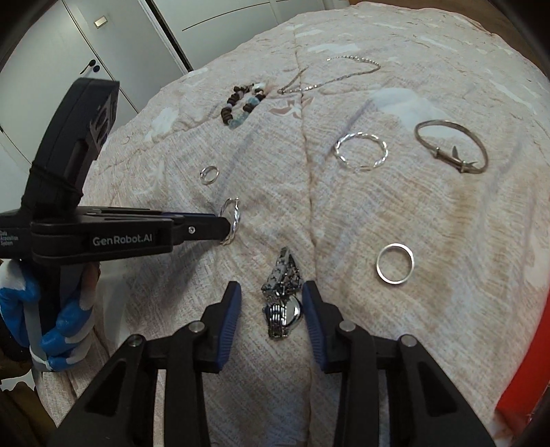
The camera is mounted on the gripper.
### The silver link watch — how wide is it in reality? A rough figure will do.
~19 mm.

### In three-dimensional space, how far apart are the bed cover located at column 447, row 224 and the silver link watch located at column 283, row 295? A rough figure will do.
~100 mm.

